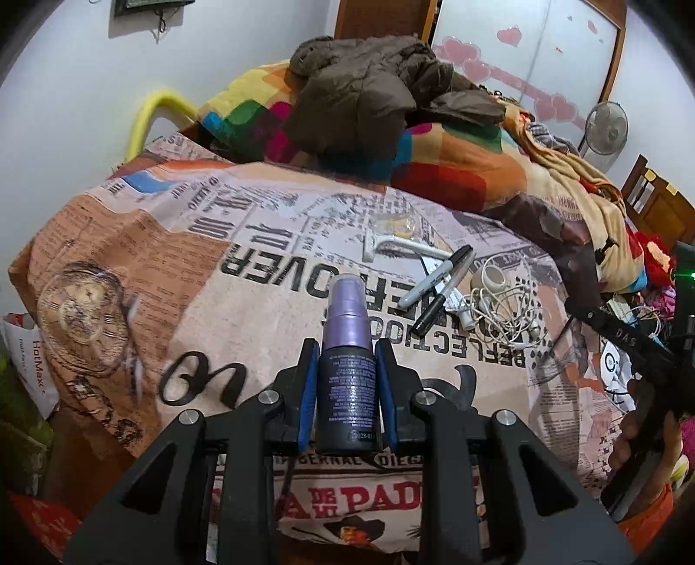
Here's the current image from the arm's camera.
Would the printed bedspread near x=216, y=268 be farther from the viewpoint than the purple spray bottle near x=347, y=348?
yes
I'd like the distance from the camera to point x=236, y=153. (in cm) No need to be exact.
Looks like 54 cm.
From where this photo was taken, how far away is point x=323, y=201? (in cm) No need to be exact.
Estimated at 34 cm.
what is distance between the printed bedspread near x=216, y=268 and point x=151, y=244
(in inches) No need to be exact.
It comes to 4 in.
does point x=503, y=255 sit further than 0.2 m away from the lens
yes
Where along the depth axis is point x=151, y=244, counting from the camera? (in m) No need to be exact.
Approximately 0.25 m.
